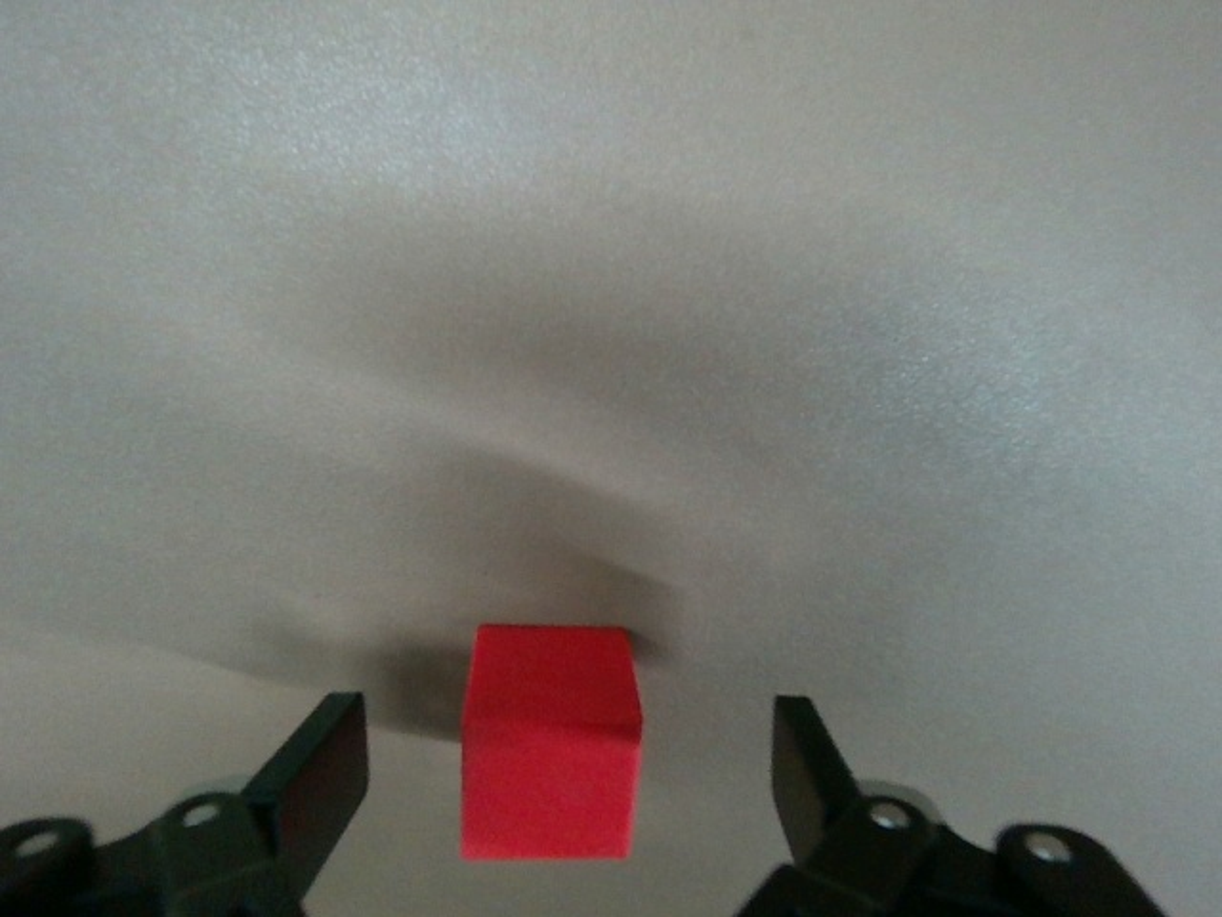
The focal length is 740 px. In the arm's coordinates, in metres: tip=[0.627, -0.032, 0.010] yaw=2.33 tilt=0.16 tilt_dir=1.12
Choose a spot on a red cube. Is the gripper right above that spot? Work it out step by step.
Red cube: pixel (554, 705)
Going straight down, the gripper lands at: (570, 746)
Error right in the picture: about -0.002 m
Error up in the picture: about 0.021 m
Picture right, in the arm's axes = (cos(yaw), sin(yaw)) = (cos(2.33), sin(2.33)) = (-0.688, 0.725)
Picture up, in the arm's axes = (-sin(yaw), cos(yaw)) = (-0.725, -0.688)
Move = error right * picture right + error up * picture up = -0.002 * (-0.688, 0.725) + 0.021 * (-0.725, -0.688) = (-0.014, -0.016) m
Goal = tip + move = (0.627, -0.032) + (-0.014, -0.016) = (0.613, -0.048) m
Distance to move = sqrt((-0.014)^2 + (-0.016)^2) = 0.021 m
Lined up (within 0.02 m)? 0.021 >= 0.02, so no
